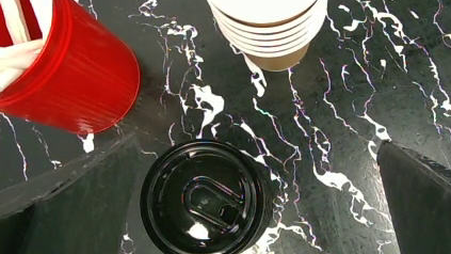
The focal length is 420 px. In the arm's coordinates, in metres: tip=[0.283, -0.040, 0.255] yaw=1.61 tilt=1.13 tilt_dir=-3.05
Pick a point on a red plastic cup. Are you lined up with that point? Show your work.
Red plastic cup: pixel (78, 89)
Going straight down, the gripper lands at: (286, 184)
Error right in the image ≈ -0.158 m
Error up in the image ≈ 0.065 m
Image right, in the arm's axes = (cos(yaw), sin(yaw)) = (cos(1.61), sin(1.61)) = (-0.039, 0.999)
Image up, in the arm's axes = (-sin(yaw), cos(yaw)) = (-0.999, -0.039)
Move = error right · image right + error up · image up = -0.158 · (-0.039, 0.999) + 0.065 · (-0.999, -0.039) = (-0.059, -0.160) m
Goal = tip + move = (0.283, -0.040) + (-0.059, -0.160) = (0.224, -0.200) m
Distance to move = √((-0.059)² + (-0.160)²) = 0.171 m
Lined up (within 0.02 m)? 0.171 ≥ 0.02, so no
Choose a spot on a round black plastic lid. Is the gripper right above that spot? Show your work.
Round black plastic lid: pixel (206, 197)
Going straight down, the gripper lands at: (286, 184)
Error right in the image ≈ -0.058 m
Error up in the image ≈ -0.015 m
Image right, in the arm's axes = (cos(yaw), sin(yaw)) = (cos(1.61), sin(1.61)) = (-0.039, 0.999)
Image up, in the arm's axes = (-sin(yaw), cos(yaw)) = (-0.999, -0.039)
Move = error right · image right + error up · image up = -0.058 · (-0.039, 0.999) + (-0.015) · (-0.999, -0.039) = (0.017, -0.057) m
Goal = tip + move = (0.283, -0.040) + (0.017, -0.057) = (0.300, -0.097) m
Distance to move = √(0.017² + (-0.057)²) = 0.059 m
Lined up (within 0.02 m)? 0.059 ≥ 0.02, so no
